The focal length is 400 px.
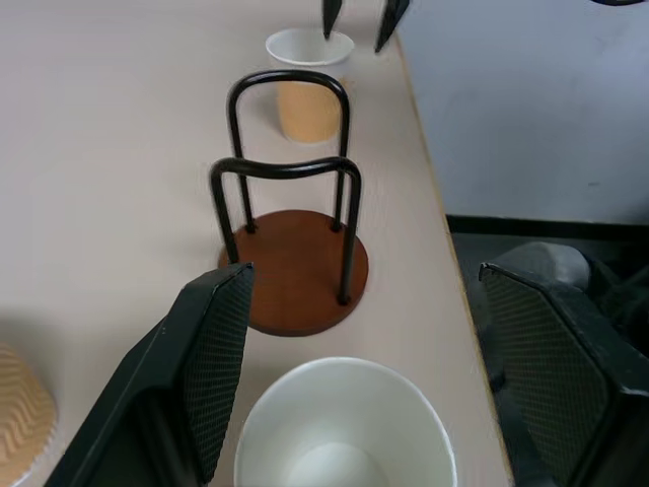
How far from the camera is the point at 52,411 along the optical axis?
204 mm

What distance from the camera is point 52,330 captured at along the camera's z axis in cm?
24.7

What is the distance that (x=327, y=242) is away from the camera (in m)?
0.291

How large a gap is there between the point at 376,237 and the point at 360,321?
2.88 inches

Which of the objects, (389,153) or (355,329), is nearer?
(355,329)

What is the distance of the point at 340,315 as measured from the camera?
0.255 meters

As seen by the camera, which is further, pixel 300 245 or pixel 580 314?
pixel 300 245

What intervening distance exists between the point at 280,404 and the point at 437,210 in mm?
221

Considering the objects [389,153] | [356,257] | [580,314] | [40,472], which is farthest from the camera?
[389,153]

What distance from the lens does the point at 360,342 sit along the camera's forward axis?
25.1cm

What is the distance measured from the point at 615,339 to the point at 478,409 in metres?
0.187

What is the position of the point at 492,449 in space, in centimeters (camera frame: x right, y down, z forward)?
(9.2, 11.3, 21.7)

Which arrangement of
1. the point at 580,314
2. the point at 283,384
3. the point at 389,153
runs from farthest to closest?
the point at 389,153
the point at 283,384
the point at 580,314

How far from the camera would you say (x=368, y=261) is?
29.1cm

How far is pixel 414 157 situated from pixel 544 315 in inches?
12.29

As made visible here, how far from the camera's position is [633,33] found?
0.804m

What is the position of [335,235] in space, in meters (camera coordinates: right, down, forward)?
(0.008, -0.007, 0.296)

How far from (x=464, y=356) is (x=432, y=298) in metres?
0.044

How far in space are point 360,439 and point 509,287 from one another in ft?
0.453

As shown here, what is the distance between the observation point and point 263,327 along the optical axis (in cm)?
25.0

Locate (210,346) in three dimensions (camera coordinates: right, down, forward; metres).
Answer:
(-0.020, 0.018, 0.070)

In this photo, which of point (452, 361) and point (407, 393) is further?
point (452, 361)

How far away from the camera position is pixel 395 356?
0.810 feet
